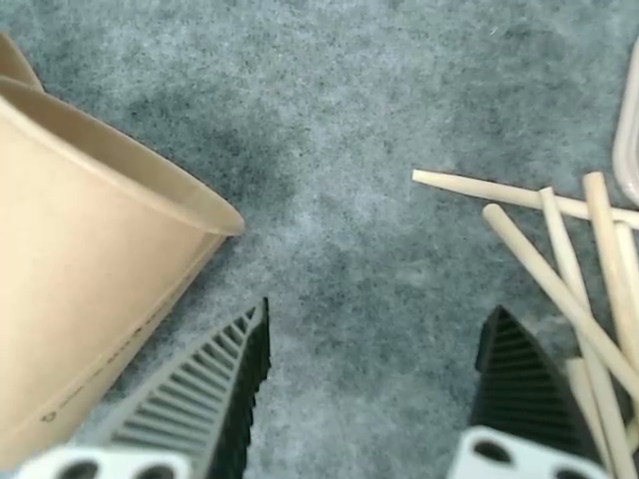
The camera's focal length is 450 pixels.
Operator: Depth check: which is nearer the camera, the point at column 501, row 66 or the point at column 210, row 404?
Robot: the point at column 210, row 404
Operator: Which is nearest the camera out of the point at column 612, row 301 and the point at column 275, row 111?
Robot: the point at column 612, row 301
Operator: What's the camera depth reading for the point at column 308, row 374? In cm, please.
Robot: 15.0 cm
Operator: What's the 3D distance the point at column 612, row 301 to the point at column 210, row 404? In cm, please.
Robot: 12.0 cm
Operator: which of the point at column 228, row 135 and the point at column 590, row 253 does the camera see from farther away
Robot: the point at column 228, row 135
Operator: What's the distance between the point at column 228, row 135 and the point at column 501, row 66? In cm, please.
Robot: 10.1 cm
